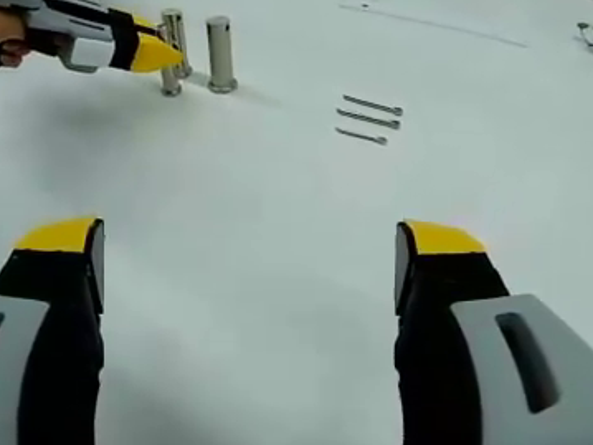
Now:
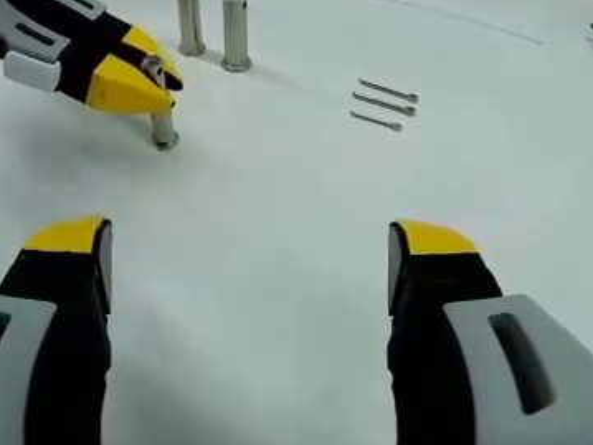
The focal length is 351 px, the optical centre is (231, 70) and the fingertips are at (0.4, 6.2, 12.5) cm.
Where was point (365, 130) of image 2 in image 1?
[351, 145]
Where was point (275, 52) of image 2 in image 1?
[259, 71]
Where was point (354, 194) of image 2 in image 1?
[341, 207]
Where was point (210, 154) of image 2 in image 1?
[199, 173]
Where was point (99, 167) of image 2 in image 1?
[93, 185]
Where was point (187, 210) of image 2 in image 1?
[178, 226]
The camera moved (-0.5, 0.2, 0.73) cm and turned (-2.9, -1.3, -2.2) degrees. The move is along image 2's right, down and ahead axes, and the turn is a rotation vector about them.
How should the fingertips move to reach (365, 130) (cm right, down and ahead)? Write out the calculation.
Same point in image 1: (351, 145)
Lens distortion: too large to triangulate
Estimated depth: about 23.0 cm
Right of the camera: about 9.4 cm
Down from the camera: about 4.2 cm
From the fingertips = (right, down, depth) - fingertips = (9.4, 4.2, 23.0) - (0.4, 6.2, 12.5) = (9.0, -2.0, 10.5) cm
Would the fingertips close on that exact spot? no
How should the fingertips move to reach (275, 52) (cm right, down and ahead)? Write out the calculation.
Same point in image 1: (259, 71)
Lens distortion: small
With the camera's turn undone = (259, 71) rotated by (2.9, 1.3, 2.2) degrees = (267, 54)
Parallax in x = 267 - 275 = -8 px, too small to triangulate
Estimated depth: about 32.7 cm
Right of the camera = (x - centre x) * depth / focal length = (275 - 231) * 32.7 / 351 = 4.1 cm
Down from the camera = (y - centre y) * depth / focal length = (52 - 70) * 32.7 / 351 = -1.7 cm
From the fingertips = (right, down, depth) - fingertips = (4.1, -1.7, 32.7) - (0.4, 6.2, 12.5) = (3.7, -7.9, 20.2) cm
Would the fingertips close on that exact spot? no
